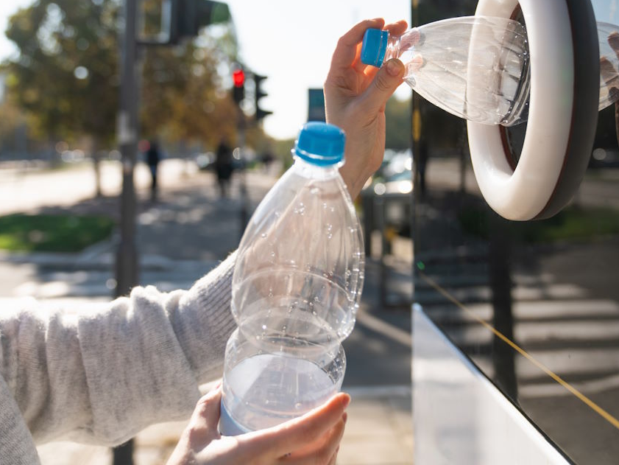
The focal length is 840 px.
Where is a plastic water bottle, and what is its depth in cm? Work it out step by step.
Position in the image: (294, 289)
Opposite edges: (262, 428), (330, 125)
Size in the image = √((330 - 262)² + (428 - 125)²) = 311 px
Physical size ≈ 18.0 cm
Depth = focal length × physical size / size in the image = 840 × 18.0 / 311 = 48.6 cm
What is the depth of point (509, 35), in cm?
38.7
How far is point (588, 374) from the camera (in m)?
0.379
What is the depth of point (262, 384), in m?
0.448
